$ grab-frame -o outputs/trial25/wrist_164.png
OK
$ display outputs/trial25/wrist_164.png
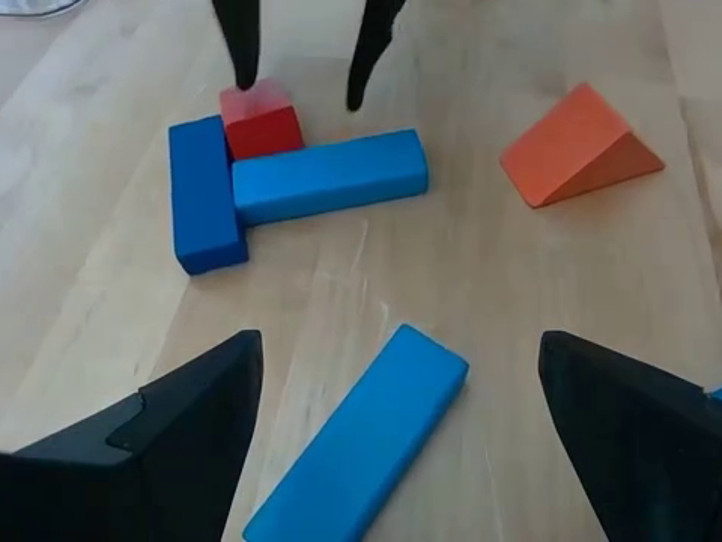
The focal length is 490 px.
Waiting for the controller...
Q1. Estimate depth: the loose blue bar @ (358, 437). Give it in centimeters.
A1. around 13.7 cm

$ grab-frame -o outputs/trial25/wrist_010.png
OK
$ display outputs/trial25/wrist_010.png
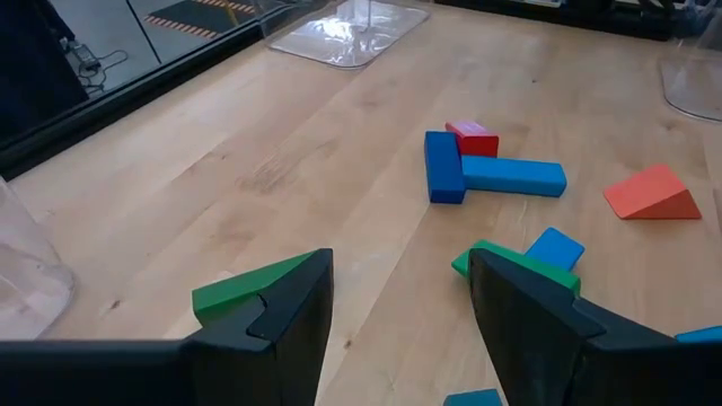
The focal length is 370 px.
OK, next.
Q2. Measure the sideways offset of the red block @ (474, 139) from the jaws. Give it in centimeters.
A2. right by 7.6 cm

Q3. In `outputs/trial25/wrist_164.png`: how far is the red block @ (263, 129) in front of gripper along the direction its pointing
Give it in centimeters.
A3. around 11.0 cm

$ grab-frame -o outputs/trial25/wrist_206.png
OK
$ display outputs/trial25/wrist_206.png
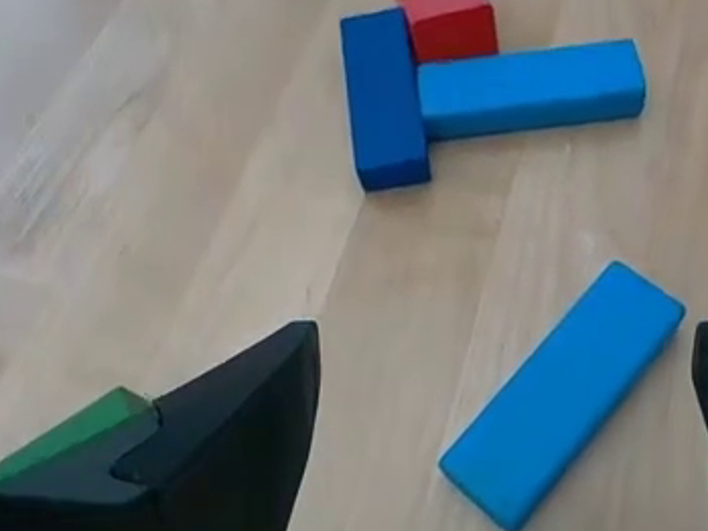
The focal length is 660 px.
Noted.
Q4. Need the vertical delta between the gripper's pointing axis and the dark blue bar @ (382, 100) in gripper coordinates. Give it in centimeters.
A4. up by 2.6 cm

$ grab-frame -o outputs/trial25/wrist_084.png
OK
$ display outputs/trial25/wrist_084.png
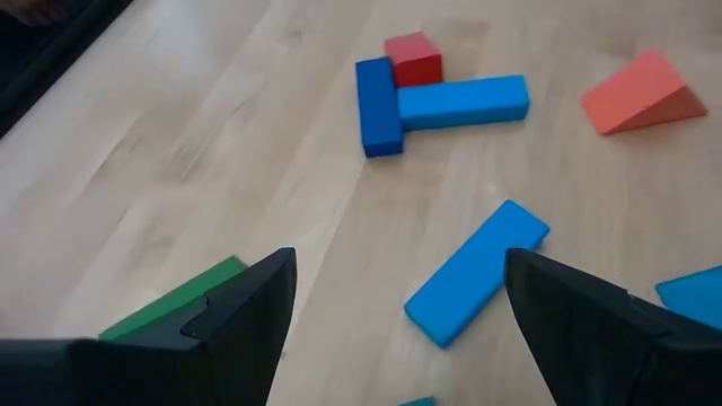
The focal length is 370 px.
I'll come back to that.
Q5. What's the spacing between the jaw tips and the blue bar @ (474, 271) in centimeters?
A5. around 7.3 cm

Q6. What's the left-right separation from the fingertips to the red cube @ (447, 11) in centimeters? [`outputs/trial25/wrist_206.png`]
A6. left by 0.8 cm

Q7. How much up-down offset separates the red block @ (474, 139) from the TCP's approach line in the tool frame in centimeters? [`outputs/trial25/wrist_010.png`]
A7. up by 0.7 cm

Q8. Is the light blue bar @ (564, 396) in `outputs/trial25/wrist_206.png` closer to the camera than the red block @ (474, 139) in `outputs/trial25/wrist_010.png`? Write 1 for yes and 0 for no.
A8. 1

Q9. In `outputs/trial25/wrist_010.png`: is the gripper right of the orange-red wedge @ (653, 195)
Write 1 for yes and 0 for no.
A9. 0

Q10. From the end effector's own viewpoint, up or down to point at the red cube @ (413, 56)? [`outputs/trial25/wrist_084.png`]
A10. up

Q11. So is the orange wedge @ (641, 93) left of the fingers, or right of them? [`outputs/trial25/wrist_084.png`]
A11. right

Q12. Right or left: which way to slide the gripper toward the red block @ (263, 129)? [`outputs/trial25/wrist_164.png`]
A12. left

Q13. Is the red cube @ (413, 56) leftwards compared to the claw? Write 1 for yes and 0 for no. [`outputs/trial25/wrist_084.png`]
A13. 0

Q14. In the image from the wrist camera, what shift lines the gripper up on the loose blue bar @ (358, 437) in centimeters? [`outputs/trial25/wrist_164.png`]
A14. left by 0.9 cm, down by 3.4 cm

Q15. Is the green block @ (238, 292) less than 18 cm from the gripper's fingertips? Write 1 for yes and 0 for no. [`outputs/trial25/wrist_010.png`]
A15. 1

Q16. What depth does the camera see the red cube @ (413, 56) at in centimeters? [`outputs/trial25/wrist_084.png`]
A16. around 22.8 cm

